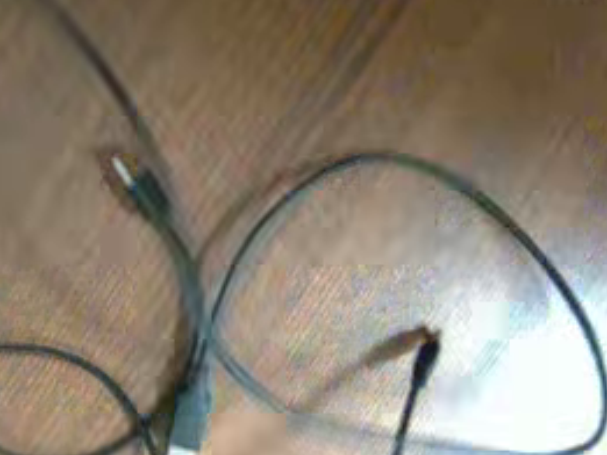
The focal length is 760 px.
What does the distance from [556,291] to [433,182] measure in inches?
2.80

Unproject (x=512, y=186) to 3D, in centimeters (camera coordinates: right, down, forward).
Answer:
(8.7, -1.7, 35.4)

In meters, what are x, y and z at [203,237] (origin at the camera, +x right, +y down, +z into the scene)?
(-0.044, 0.005, 0.328)

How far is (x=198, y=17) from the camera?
328mm

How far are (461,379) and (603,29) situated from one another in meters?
0.164

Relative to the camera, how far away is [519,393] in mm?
354

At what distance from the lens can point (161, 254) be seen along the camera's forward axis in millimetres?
324

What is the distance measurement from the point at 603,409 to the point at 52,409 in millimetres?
239

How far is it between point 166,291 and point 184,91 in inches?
3.45

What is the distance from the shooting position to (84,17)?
0.319 metres

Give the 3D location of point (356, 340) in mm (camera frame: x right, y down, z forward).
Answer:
(21, 49, 341)

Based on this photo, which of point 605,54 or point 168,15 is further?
point 605,54

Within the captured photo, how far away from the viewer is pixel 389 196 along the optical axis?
344mm

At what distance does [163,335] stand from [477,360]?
0.447ft

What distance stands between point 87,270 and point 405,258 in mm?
138

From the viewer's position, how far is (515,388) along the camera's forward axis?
35.4 cm

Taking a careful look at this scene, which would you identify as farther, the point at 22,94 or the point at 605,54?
the point at 605,54

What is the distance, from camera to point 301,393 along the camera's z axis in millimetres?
336

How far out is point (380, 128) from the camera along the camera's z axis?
0.343m

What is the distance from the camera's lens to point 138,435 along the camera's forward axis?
1.056 feet
